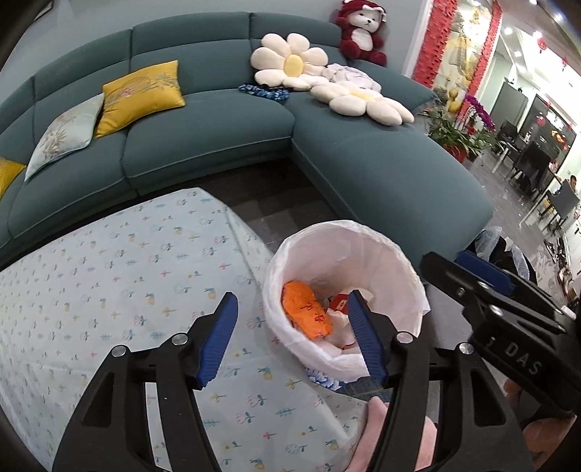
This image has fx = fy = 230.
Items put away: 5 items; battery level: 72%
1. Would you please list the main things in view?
Sofa, cushions, patterned tablecloth, lined bin, plush toy, plant, black gripper
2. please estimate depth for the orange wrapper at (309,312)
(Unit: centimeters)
~40.7 cm.
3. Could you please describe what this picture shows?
A black gripper is held over a table with a patterned cloth and a white-lined bin, with a dark green corner sofa and cushions behind them.
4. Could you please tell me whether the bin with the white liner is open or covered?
Open
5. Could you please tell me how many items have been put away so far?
So far, 5 items have been put away.
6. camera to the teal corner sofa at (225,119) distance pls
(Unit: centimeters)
~74.2 cm.
